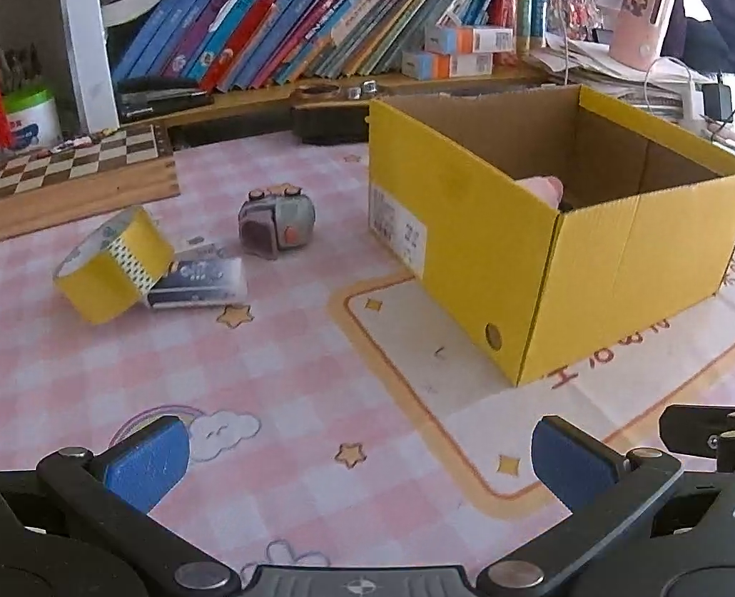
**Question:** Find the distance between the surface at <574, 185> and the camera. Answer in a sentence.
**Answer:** The camera sees the surface at <574, 185> at a depth of 520 millimetres.

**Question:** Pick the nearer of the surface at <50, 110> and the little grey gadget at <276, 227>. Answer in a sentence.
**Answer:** Of the surface at <50, 110> and the little grey gadget at <276, 227>, the shallower in depth is the little grey gadget at <276, 227>.

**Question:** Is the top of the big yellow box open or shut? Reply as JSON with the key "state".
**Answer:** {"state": "open"}

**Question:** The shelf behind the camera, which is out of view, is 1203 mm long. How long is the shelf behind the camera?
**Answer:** 1203 mm

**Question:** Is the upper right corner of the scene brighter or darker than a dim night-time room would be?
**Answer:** Brighter, as in daylight

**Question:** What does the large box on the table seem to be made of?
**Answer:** Cardboard

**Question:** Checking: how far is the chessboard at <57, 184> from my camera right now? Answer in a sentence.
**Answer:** The chessboard at <57, 184> lies at roughly 455 millimetres from the camera.

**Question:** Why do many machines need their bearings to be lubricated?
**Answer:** Lubrication reduces friction and wear between the moving parts.

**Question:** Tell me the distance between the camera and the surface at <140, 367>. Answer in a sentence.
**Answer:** The surface at <140, 367> sits 322 millimetres from the camera.

